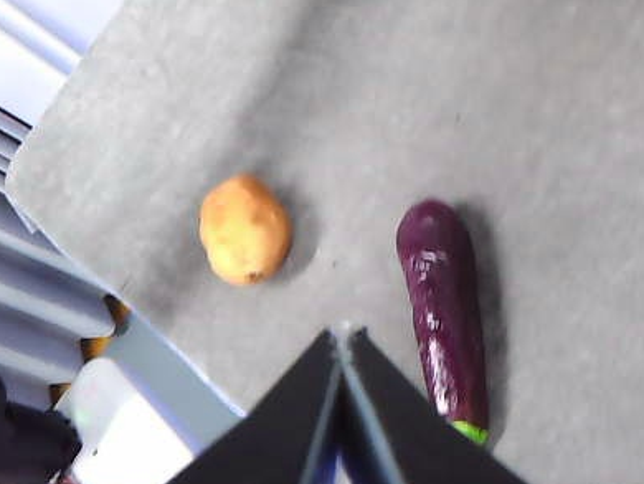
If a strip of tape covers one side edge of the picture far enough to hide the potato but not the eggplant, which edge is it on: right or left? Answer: left
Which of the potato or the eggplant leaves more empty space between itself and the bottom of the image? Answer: the potato
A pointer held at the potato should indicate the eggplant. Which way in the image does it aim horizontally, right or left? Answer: right
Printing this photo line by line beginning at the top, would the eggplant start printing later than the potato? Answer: yes
